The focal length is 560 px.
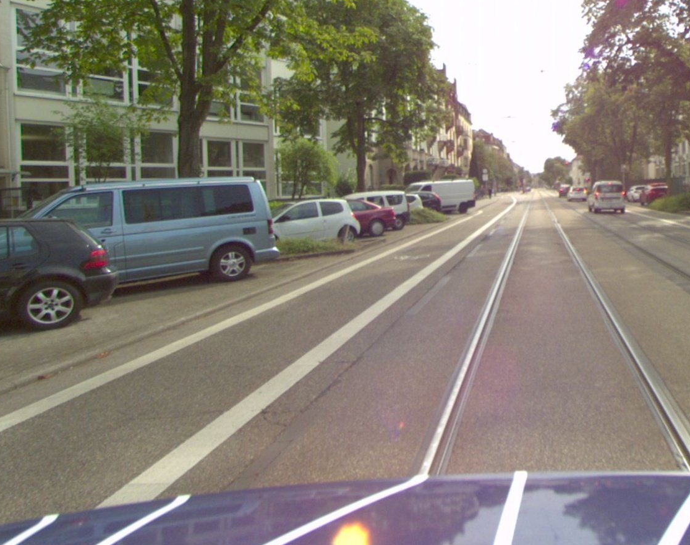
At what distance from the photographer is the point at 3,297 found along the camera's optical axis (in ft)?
27.6

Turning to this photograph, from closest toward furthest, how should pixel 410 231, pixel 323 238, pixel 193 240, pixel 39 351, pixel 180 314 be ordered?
pixel 39 351 < pixel 180 314 < pixel 193 240 < pixel 323 238 < pixel 410 231

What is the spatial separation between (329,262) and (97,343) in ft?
22.7

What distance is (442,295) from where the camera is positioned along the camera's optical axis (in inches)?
354

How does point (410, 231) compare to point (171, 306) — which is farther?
point (410, 231)

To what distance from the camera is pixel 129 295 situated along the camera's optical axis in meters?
12.4

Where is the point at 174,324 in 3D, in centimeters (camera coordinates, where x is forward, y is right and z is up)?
(875, -208, -64)

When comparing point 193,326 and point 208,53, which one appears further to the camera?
point 208,53

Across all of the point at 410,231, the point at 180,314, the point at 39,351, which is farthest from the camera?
the point at 410,231

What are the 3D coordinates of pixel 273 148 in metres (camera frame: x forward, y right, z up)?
(30.13, -3.27, 6.27)

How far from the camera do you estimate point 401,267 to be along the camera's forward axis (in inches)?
503

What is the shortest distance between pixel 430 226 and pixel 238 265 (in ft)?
48.7

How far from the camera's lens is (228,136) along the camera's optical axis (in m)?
28.5

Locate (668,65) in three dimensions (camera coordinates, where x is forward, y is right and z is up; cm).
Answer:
(2149, 1417, 911)

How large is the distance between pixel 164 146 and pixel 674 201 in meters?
25.9

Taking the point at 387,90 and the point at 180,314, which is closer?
the point at 180,314

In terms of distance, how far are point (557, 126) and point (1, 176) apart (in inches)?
2298

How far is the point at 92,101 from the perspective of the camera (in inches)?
911

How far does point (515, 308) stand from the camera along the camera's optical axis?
295 inches

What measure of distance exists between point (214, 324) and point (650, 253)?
9060mm

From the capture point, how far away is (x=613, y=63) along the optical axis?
25.6 meters

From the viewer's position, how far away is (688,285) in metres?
7.91

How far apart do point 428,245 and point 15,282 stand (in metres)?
10.9
